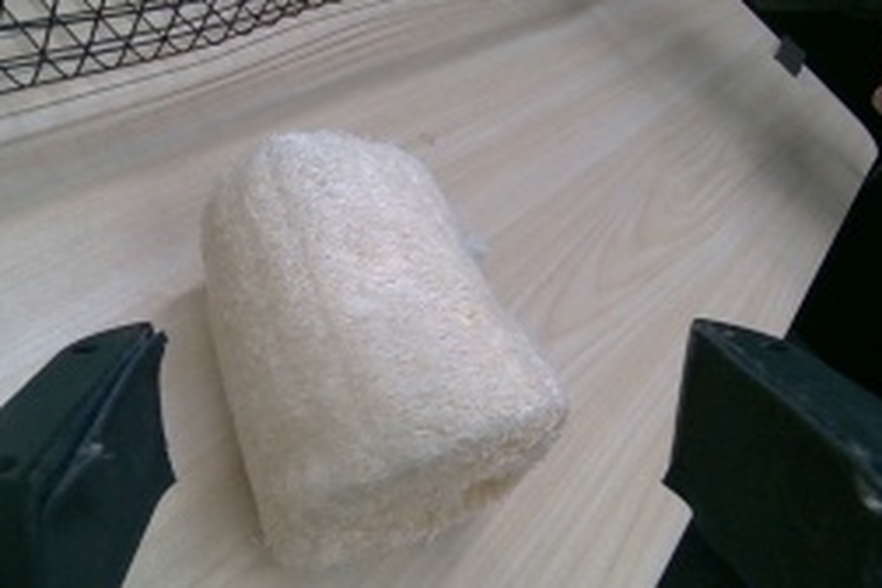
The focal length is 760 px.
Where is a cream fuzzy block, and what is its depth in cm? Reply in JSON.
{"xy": [390, 383], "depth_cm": 13.3}
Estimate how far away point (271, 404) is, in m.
0.14
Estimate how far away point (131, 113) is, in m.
0.21
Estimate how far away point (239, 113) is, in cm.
23.3
